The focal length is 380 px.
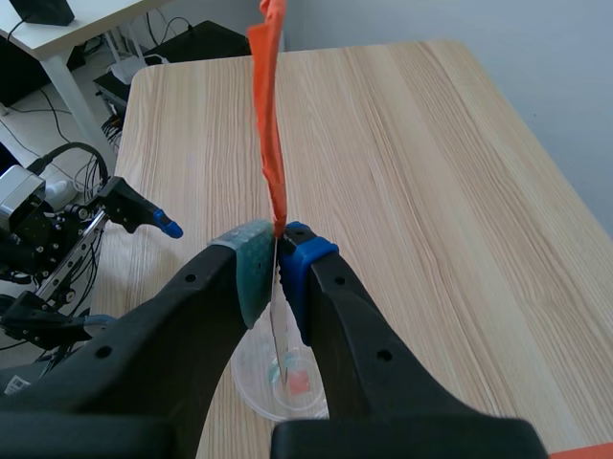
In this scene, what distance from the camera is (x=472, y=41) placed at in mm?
797

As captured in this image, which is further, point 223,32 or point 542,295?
point 223,32

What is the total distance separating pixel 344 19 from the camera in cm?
103.5

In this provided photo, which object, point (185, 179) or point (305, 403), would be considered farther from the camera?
point (185, 179)

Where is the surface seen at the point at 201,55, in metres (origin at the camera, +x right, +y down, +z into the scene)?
(-0.351, -0.544, 1.176)

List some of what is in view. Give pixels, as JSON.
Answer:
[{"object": "thin plate", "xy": [280, 336]}, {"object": "tag", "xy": [270, 124]}, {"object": "beaker", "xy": [283, 382]}]

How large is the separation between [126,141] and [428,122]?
450mm

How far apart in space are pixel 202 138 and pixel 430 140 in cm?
33.3

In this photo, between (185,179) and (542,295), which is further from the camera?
(185,179)

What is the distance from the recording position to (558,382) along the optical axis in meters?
0.351

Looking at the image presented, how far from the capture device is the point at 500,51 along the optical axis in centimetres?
76.1

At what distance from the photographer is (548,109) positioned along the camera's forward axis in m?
0.748

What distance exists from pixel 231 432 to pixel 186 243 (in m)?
0.215

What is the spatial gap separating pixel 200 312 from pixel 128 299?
14.50 inches

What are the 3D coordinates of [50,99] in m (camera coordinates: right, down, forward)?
(-1.316, -0.643, 1.855)

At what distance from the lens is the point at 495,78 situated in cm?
80.4

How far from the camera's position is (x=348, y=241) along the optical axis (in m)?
0.445

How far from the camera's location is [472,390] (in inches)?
13.70
